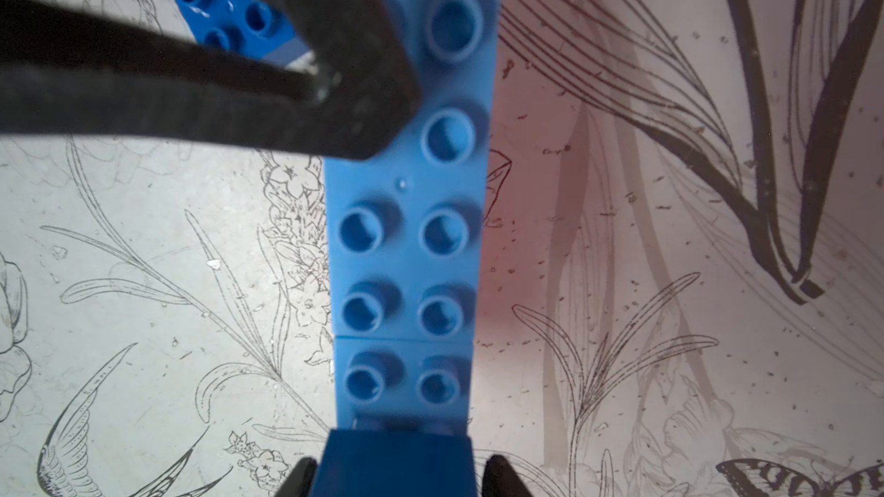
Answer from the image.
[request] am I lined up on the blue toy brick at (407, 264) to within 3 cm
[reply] no
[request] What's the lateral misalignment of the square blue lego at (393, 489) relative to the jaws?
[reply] left 0.2 cm
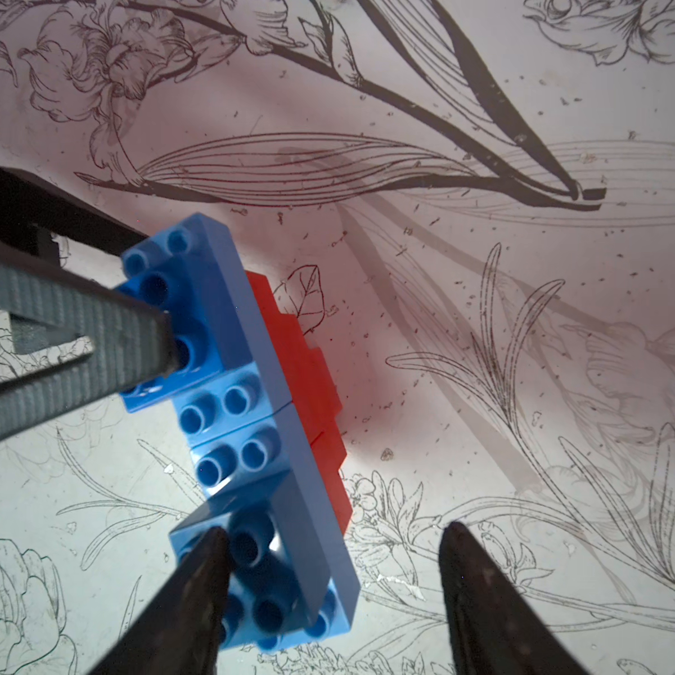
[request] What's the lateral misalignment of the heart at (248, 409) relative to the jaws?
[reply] left 2.6 cm
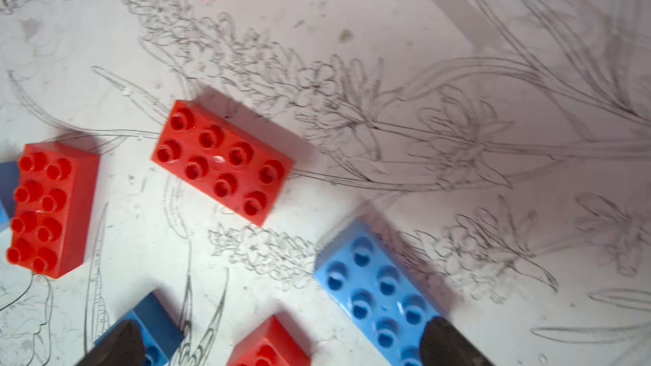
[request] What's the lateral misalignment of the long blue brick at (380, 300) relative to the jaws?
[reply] right 4.5 cm
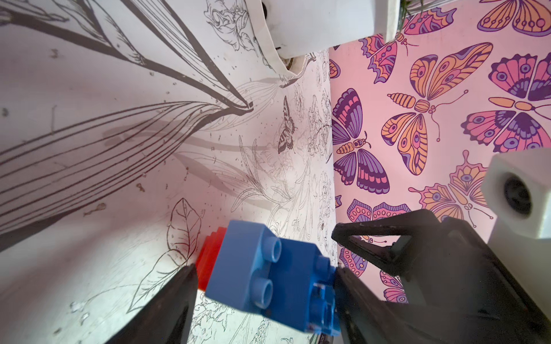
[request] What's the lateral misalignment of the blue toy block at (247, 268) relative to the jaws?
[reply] left 0.8 cm
